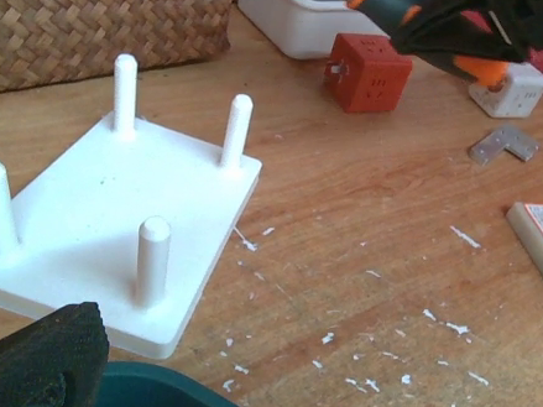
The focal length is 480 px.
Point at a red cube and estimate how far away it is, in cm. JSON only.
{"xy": [367, 74], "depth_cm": 45.4}
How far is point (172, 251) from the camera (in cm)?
27.8
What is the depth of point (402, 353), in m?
0.28
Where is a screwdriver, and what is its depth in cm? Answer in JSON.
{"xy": [390, 4], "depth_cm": 29.1}
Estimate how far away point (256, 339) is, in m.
0.27
